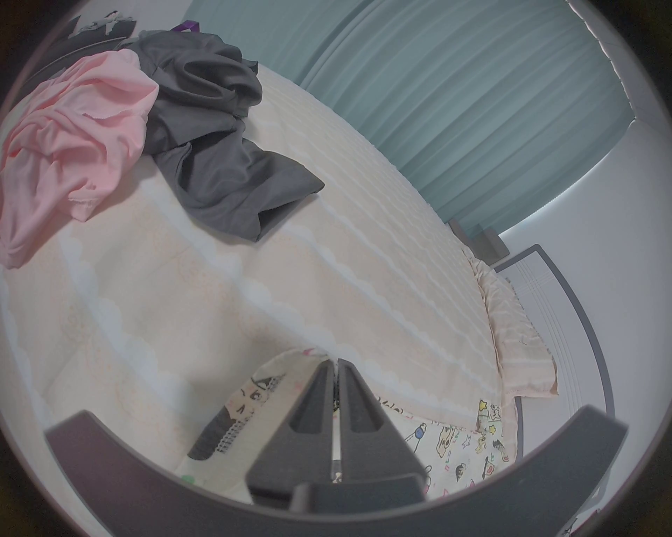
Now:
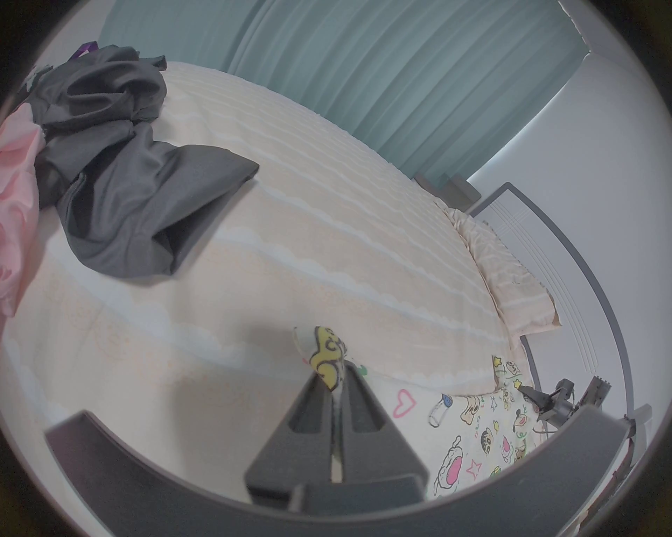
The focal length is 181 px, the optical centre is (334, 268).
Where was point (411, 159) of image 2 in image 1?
[450, 204]
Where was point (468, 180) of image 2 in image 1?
[500, 235]
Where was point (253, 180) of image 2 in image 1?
[316, 194]
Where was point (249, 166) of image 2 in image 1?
[318, 183]
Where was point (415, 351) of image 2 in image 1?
[409, 363]
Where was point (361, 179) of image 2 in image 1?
[398, 214]
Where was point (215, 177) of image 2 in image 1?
[296, 186]
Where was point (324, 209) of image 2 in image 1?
[364, 231]
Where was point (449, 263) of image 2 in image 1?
[460, 307]
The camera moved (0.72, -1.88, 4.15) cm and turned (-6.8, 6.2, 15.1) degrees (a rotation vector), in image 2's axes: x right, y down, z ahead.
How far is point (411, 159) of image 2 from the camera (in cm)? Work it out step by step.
In image 1: (450, 204)
Lens distortion: too large to triangulate
Estimated depth ≈ 111.2 cm
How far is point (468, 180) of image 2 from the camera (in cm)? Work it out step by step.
In image 1: (500, 235)
Lens distortion: too large to triangulate
Estimated depth ≈ 113.3 cm
